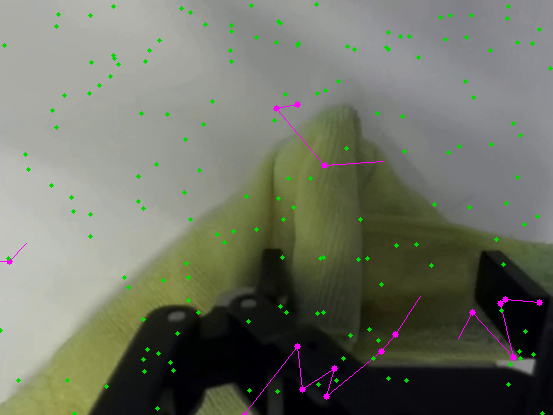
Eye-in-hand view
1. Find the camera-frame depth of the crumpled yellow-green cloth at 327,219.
144 millimetres
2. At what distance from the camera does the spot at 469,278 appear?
165 millimetres
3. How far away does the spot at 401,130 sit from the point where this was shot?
191 millimetres
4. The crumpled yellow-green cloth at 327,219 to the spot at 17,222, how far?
131 millimetres
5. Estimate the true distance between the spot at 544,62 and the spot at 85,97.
205 millimetres
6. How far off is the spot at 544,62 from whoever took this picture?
191 millimetres
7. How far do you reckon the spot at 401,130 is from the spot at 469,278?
72 millimetres
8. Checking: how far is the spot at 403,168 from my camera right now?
195 millimetres
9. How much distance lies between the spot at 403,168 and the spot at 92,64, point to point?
141 millimetres
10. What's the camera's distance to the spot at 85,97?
178 millimetres
